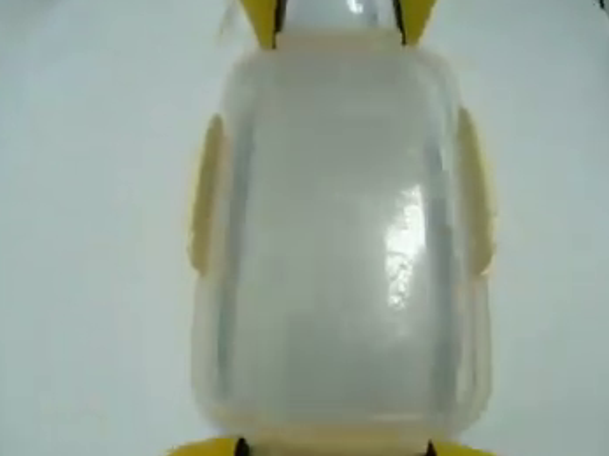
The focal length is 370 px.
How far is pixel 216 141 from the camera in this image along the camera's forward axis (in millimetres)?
175

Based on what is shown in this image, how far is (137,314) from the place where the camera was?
0.560 feet

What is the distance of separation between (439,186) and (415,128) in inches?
1.26

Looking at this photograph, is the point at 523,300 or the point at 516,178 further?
the point at 516,178

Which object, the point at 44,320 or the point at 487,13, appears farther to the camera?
the point at 487,13

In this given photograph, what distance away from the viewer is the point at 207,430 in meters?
0.146

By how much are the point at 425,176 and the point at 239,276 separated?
8.6 cm

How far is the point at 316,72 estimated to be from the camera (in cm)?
18.1

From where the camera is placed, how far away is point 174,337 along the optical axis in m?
0.165

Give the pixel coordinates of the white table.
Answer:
(9, 293)

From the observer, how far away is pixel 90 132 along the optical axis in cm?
22.1

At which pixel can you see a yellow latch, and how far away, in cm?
(204, 192), 16.1 cm

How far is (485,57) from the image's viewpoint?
8.52 inches

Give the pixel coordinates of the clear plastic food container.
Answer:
[339,239]

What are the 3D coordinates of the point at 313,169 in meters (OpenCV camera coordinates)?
(0.003, -0.025, 0.156)

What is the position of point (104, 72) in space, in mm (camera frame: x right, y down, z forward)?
(-160, -127, 245)

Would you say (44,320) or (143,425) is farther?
(44,320)

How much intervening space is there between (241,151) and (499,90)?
16.6cm

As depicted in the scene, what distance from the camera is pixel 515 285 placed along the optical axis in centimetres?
15.8

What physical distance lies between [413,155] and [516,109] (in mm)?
106
